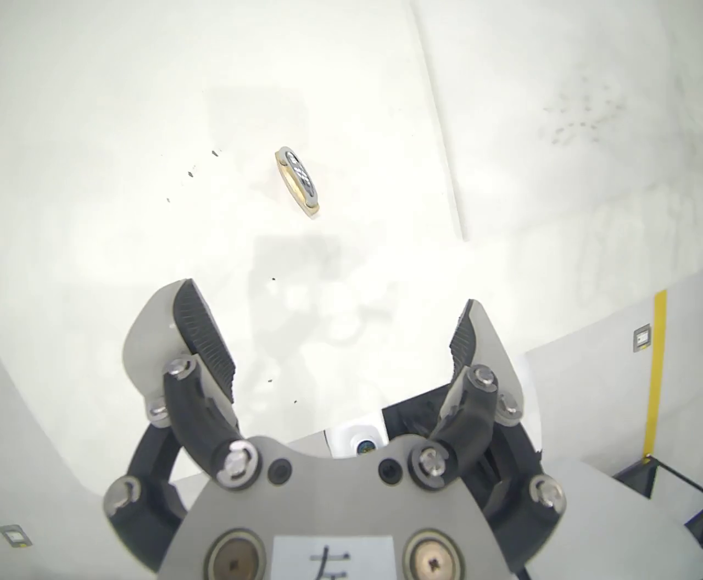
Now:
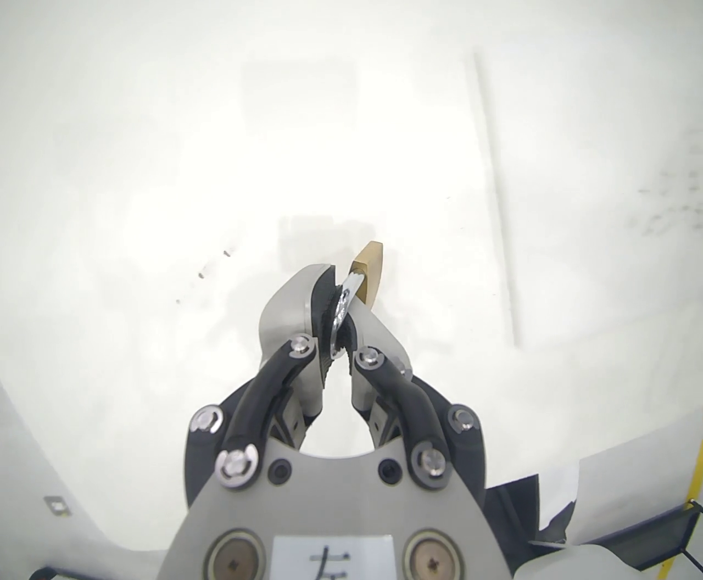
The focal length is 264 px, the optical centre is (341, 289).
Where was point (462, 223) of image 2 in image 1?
[413, 132]
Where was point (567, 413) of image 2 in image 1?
[513, 302]
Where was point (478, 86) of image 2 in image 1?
[415, 27]
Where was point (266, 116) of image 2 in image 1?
[253, 41]
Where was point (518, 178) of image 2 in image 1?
[451, 97]
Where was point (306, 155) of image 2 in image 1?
[286, 72]
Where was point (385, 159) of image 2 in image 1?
[349, 77]
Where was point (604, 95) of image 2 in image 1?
[510, 37]
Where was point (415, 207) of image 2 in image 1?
[375, 118]
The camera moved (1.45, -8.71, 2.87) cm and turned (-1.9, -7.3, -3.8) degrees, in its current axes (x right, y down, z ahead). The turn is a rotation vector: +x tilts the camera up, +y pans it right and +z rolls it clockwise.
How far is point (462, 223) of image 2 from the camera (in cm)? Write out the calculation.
Match in image 1: (413, 132)
Lens distortion: small
Without the rotation = (413, 132) rotated by (1.9, 7.3, 3.8) degrees = (464, 119)
Shift in y = 119 - 223 = -104 px
Pixels from centre = 119 - 289 = -170 px
Depth = (focal length * move down - pixels from centre * move ahead) / shift = (264 * (-8.71) - (-170) * 2.87) / (-104) = (-2299.44 - (-487.9)) / (-104) = -1811.54 / (-104) = 17.4 cm
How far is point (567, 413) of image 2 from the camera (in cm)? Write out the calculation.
Match in image 1: (513, 302)
Lens distortion: too large to triangulate
Depth: about 20.9 cm
